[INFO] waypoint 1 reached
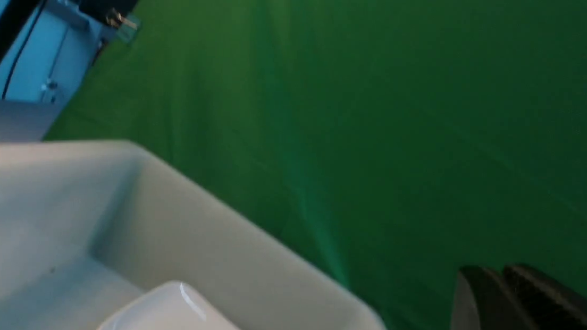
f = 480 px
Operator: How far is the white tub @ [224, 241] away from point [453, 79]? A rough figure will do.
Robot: 372 millimetres
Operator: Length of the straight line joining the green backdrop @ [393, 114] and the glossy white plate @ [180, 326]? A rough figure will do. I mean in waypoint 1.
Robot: 374 millimetres
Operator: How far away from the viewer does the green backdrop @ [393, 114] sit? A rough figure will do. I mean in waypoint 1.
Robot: 641 millimetres
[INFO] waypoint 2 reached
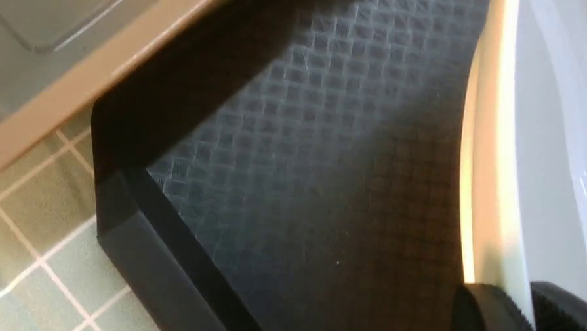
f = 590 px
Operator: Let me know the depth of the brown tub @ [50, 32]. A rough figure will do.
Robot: 318 millimetres
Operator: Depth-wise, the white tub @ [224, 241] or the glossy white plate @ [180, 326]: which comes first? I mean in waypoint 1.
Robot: the glossy white plate
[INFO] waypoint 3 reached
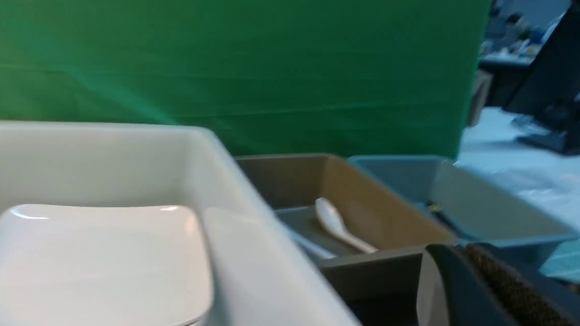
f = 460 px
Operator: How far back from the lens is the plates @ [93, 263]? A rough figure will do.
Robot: 512 millimetres
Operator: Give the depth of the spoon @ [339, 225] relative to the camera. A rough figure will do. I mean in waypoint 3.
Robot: 692 millimetres
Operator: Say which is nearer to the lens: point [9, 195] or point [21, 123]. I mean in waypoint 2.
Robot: point [21, 123]
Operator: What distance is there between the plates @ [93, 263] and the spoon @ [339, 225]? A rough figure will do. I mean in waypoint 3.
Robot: 343 millimetres
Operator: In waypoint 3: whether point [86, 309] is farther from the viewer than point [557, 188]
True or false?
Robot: false
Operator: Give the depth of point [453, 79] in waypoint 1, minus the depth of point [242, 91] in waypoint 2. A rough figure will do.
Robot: 323 millimetres
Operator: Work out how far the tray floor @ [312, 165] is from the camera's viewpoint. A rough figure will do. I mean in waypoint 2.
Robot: 317 millimetres
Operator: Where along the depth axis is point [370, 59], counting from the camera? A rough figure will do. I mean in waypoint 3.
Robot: 766 millimetres
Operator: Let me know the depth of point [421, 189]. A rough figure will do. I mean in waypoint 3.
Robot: 868 millimetres
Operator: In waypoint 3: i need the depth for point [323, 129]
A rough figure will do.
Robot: 773 millimetres
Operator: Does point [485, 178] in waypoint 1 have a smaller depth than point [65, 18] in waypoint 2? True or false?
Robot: false
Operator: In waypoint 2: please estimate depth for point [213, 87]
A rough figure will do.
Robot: 320 millimetres
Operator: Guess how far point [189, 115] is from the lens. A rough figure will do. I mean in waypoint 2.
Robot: 317 millimetres
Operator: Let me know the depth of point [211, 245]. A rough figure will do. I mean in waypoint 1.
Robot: 615 millimetres
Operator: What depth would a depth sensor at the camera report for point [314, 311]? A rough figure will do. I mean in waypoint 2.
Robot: 306 millimetres
